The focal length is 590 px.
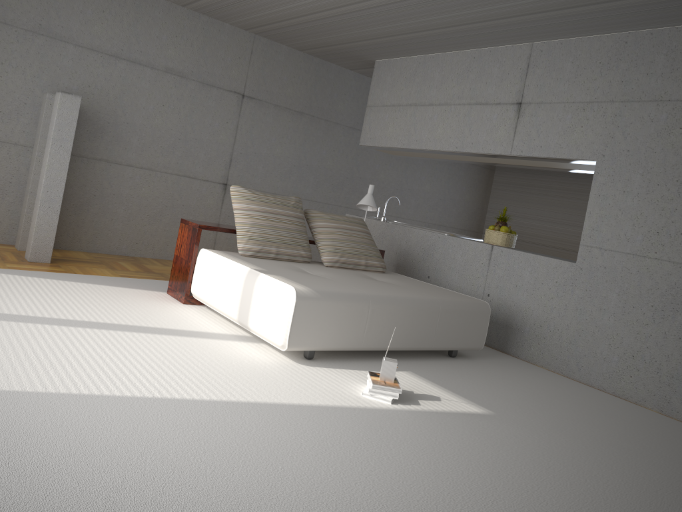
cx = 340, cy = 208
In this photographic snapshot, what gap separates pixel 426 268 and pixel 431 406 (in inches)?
124

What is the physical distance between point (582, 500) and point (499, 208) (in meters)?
8.66

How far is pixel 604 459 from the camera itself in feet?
10.9

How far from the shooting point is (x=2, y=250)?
604cm

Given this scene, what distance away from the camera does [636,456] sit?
11.5 feet

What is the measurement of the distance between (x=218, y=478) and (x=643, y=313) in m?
3.91

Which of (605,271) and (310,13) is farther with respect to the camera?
(310,13)

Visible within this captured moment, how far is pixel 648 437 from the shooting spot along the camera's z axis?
393 cm

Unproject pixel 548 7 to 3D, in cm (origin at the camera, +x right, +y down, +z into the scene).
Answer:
(180, -174, 510)

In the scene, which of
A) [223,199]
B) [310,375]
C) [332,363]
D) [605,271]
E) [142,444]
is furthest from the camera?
[223,199]

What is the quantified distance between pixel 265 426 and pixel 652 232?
367 cm

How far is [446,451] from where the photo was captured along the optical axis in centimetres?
301

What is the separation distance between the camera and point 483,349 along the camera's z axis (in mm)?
5759

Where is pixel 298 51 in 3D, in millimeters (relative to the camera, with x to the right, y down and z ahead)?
(-608, -2223, 8335)

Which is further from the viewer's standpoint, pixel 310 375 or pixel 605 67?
pixel 605 67

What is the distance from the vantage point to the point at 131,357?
3.50 metres

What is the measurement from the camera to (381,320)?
14.6 ft

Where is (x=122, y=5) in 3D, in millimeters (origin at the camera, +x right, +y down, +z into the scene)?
(-2541, -2365, 6837)

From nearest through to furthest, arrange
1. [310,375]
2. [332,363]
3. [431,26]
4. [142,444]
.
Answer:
1. [142,444]
2. [310,375]
3. [332,363]
4. [431,26]

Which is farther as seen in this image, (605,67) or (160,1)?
(160,1)

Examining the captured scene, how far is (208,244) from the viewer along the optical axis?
7.87 m

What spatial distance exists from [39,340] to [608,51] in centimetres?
516

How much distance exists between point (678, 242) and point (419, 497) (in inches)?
134
